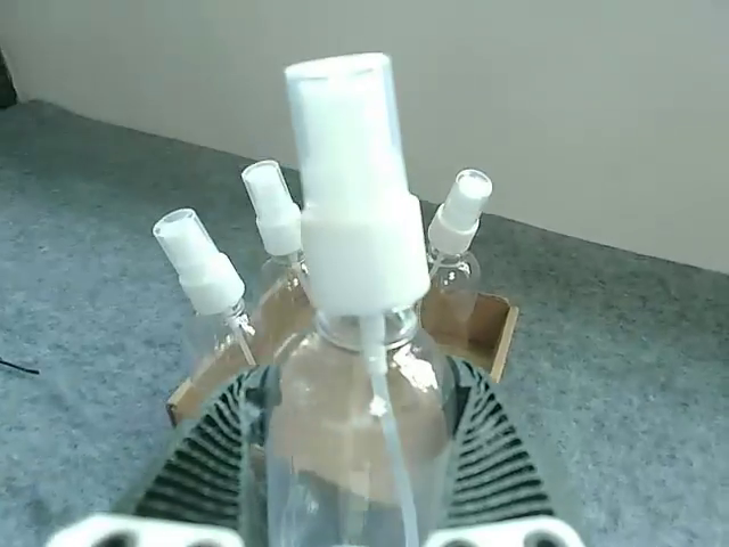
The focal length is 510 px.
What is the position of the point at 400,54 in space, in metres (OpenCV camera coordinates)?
(0.019, -0.187, 0.436)

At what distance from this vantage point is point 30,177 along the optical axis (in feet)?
1.670

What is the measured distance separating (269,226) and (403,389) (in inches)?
6.18

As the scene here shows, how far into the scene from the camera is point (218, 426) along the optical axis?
9.8cm

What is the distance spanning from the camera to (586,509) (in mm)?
271

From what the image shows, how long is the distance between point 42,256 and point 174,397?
236 millimetres

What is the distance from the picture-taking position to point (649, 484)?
28.2cm

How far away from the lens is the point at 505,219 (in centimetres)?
48.3

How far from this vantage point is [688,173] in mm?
401

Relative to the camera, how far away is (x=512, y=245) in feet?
1.483

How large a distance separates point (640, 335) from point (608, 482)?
13.0cm

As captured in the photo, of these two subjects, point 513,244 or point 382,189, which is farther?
point 513,244

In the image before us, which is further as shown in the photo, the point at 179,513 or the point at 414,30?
the point at 414,30

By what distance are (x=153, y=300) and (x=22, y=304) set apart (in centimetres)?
9.1

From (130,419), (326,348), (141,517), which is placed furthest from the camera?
(130,419)

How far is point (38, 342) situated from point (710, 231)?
509 mm

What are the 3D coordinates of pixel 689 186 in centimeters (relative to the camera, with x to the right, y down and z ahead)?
(24.5, -6.9, 40.5)

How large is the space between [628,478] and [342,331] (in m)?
0.256

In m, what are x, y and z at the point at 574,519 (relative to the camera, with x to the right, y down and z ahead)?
(0.030, 0.038, 0.080)

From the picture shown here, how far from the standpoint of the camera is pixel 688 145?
1.277ft

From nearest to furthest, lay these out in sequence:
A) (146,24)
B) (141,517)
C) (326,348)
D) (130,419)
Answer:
(141,517), (326,348), (130,419), (146,24)

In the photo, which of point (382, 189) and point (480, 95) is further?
point (480, 95)

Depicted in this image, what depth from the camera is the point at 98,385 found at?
31.8 cm
